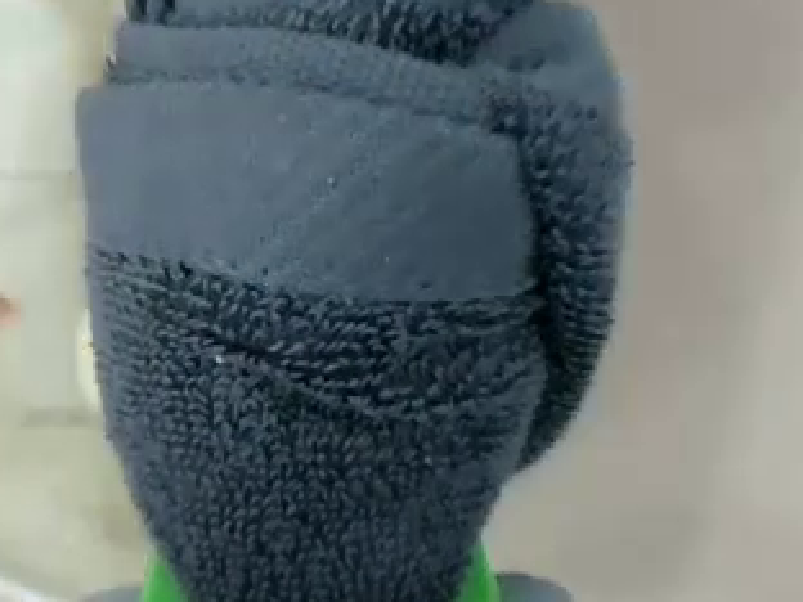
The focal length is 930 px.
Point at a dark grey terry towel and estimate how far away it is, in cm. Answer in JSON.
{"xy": [356, 147], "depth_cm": 10.0}
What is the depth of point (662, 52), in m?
0.349
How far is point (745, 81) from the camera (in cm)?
33.9
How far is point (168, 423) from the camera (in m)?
0.113
